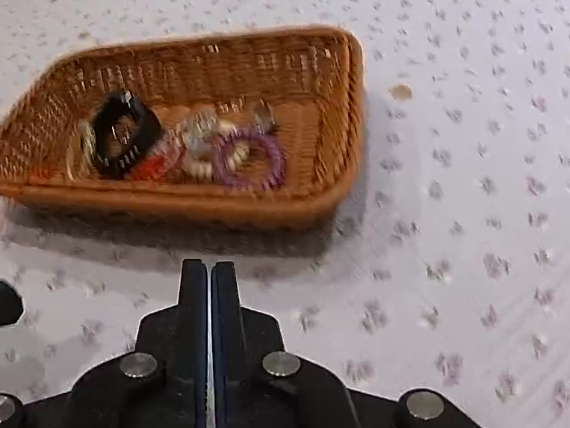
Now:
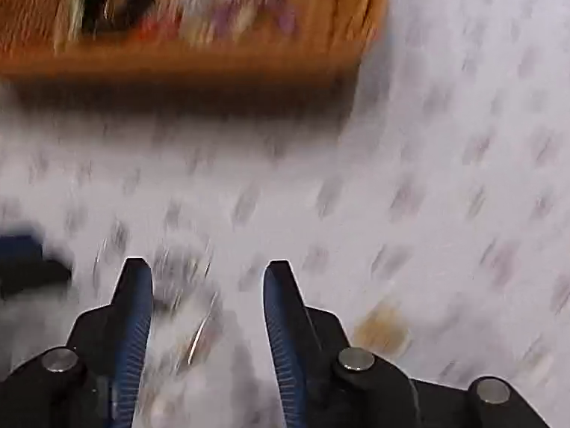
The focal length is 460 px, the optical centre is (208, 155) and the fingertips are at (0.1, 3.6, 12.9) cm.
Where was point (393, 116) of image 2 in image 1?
[366, 243]
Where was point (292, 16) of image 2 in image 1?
[281, 153]
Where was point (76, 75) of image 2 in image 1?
[90, 203]
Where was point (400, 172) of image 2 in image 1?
[369, 295]
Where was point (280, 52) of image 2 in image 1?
[270, 193]
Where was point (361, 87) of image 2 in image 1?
[339, 219]
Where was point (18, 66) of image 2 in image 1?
[37, 191]
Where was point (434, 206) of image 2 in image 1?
[397, 323]
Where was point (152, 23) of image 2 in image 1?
[157, 155]
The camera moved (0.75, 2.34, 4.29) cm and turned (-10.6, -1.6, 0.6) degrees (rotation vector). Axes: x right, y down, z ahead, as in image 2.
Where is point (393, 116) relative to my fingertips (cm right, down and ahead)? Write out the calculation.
Match in image 1: (366, 243)
Lens distortion: too large to triangulate
Depth ≈ 22.6 cm
Right of the camera ≈ 9.6 cm
Down from the camera ≈ -2.1 cm
From the fingertips = (right, down, depth) - fingertips = (9.6, -2.1, 22.6) - (0.1, 3.6, 12.9) = (9.5, -5.7, 9.7) cm
If I closed now, would that point be between the fingertips? no
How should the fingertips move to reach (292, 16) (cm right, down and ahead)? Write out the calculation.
Match in image 1: (281, 153)
Lens distortion: too large to triangulate
Depth ≈ 26.8 cm
Right of the camera ≈ 5.1 cm
Down from the camera ≈ -8.5 cm
From the fingertips = (right, down, depth) - fingertips = (5.1, -8.5, 26.8) - (0.1, 3.6, 12.9) = (5.0, -12.1, 13.9) cm
If I closed now, would that point be between the fingertips? no
